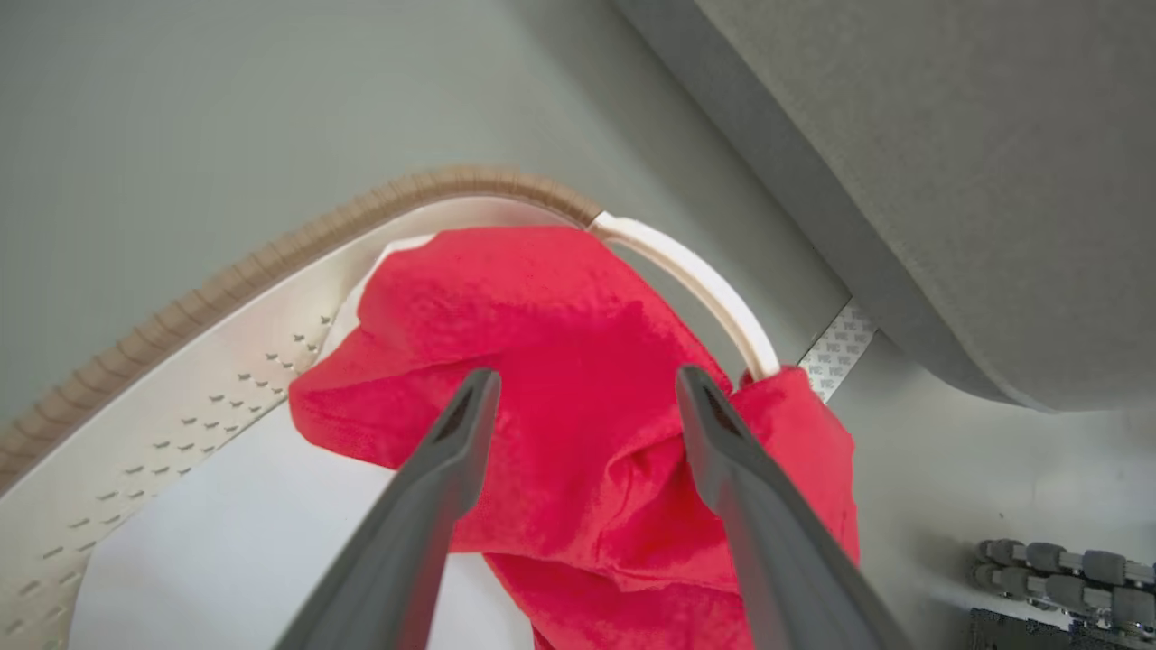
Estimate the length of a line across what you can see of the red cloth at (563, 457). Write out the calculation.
Physical size ≈ 10.6 cm
Edge pixels: (479, 551), (683, 325)
Size in pixels = √((683 − 479)² + (551 − 325)²) = 304 px
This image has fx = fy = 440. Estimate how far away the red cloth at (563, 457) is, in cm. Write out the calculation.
Distance = focal length × physical size / size in pixels = 440 × 10.6 / 304 = 15.3 cm
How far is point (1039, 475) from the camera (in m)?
0.418
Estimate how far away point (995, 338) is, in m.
0.271
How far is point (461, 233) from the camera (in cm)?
16.4
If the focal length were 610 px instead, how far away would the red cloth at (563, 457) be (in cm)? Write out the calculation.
Distance = focal length × physical size / size in pixels = 610 × 10.6 / 304 = 21.3 cm
